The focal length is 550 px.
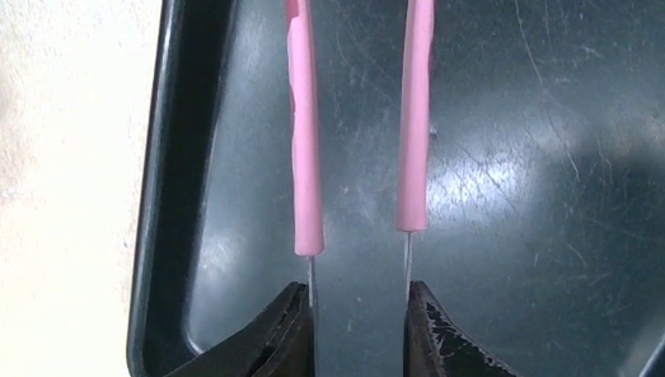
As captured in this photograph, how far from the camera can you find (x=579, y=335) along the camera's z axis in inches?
9.18

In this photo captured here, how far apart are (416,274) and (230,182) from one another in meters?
0.083

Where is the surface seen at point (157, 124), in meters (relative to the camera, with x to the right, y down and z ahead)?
(-0.054, -0.020, 0.176)

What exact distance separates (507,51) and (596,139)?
1.94 inches

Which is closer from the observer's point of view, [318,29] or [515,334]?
[318,29]

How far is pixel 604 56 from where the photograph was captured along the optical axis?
7.21 inches

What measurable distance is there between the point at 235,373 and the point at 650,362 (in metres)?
0.229

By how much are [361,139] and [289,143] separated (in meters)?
0.027

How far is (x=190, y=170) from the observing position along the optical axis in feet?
0.654

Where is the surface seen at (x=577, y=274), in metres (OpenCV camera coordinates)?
(0.104, 0.036, 0.220)

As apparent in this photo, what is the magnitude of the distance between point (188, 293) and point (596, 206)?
16.9 centimetres

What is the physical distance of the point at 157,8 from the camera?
0.187m

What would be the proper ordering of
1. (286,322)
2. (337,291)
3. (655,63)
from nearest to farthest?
(286,322) → (655,63) → (337,291)

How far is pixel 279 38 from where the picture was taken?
0.617ft

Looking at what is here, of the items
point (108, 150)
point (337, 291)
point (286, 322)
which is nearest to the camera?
point (286, 322)

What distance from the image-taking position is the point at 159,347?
227mm

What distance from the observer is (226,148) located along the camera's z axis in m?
0.205

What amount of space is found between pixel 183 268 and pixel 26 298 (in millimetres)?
71

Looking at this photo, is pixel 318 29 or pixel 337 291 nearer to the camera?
pixel 318 29

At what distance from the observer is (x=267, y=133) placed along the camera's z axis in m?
0.202

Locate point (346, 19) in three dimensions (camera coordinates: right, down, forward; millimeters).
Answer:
(5, -56, 184)

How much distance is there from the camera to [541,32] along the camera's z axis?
181 mm

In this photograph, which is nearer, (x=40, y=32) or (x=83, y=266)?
(x=40, y=32)
